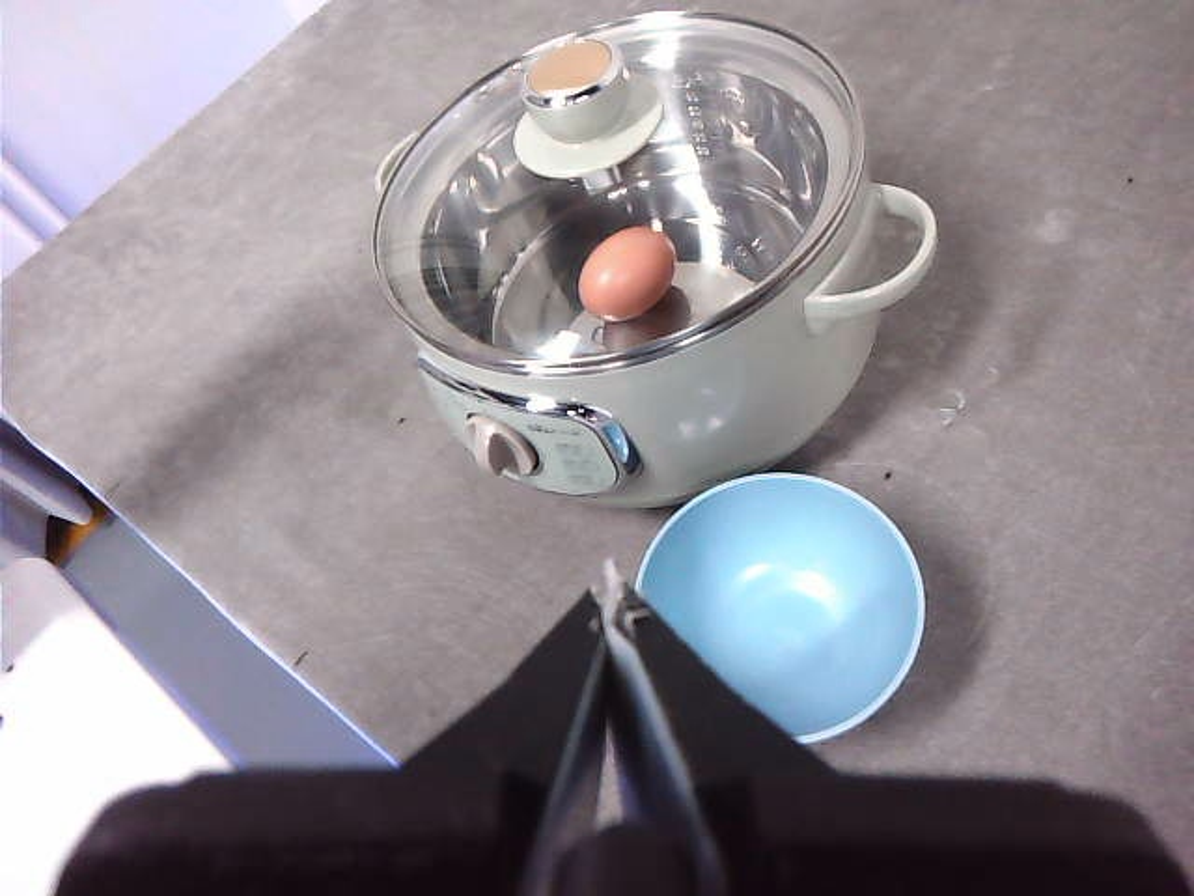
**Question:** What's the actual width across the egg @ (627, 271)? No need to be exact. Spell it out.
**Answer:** Fifty-six millimetres

